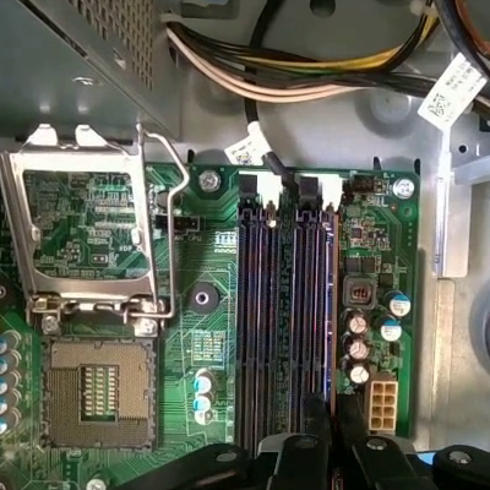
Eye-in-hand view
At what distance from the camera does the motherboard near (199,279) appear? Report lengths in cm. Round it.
18
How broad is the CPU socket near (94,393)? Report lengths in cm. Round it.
4
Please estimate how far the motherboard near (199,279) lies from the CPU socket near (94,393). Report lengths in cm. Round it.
6
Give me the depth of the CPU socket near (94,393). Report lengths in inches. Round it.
7
